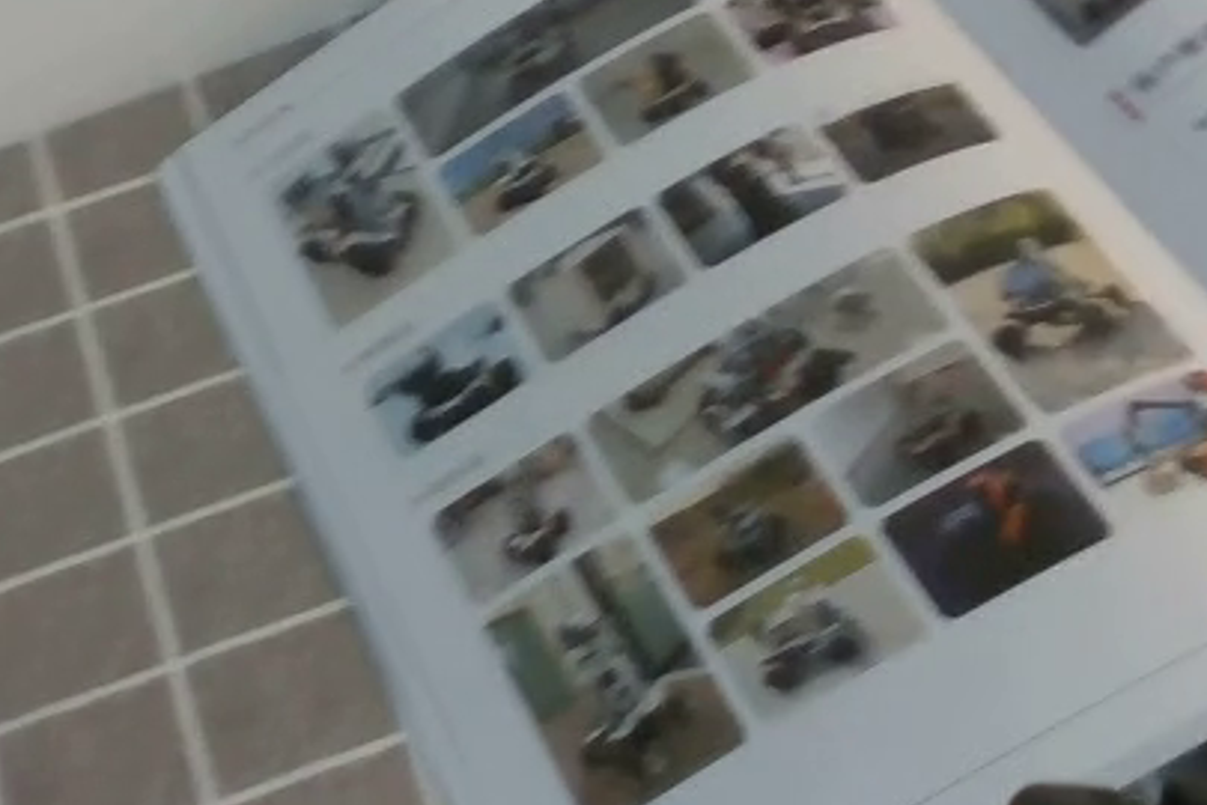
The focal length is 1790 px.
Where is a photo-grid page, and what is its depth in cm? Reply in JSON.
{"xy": [788, 469], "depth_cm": 41.7}
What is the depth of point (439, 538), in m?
0.444
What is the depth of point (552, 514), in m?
0.434
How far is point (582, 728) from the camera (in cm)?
40.8
